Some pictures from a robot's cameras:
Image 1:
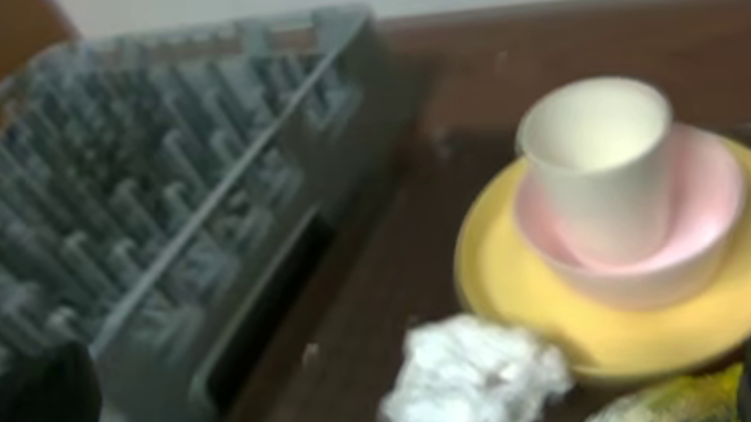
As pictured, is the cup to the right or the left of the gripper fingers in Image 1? right
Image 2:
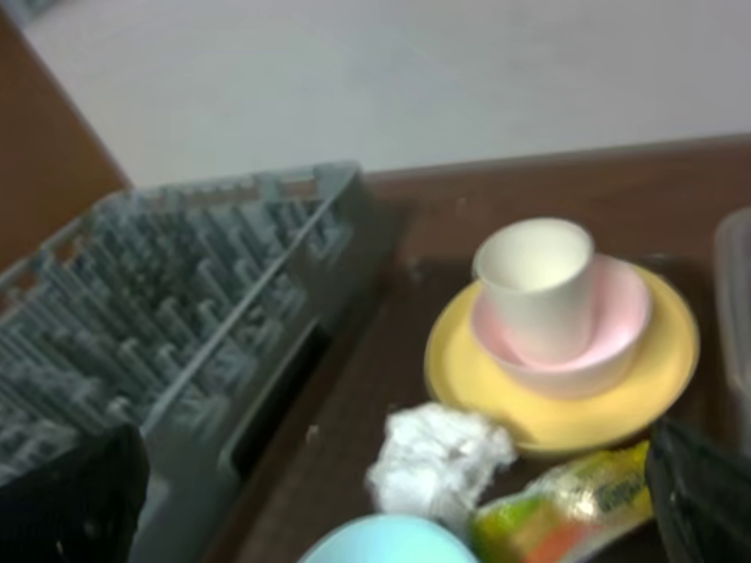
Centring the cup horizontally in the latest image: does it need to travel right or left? left
